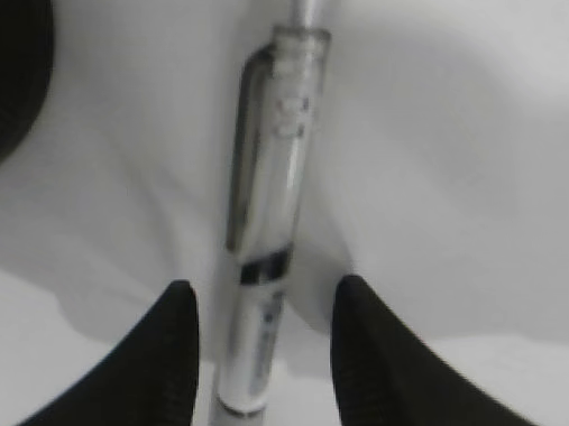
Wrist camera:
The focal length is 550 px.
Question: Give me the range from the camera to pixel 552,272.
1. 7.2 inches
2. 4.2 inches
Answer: 2

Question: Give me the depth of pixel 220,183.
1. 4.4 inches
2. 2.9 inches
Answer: 1

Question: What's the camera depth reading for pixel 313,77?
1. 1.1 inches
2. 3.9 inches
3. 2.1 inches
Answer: 2

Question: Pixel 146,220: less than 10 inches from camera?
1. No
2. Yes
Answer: 2

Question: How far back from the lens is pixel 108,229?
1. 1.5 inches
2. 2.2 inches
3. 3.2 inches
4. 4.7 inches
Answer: 4

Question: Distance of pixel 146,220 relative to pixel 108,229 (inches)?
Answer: 0.4 inches

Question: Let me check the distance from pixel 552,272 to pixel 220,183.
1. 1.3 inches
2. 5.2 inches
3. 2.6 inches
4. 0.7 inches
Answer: 3

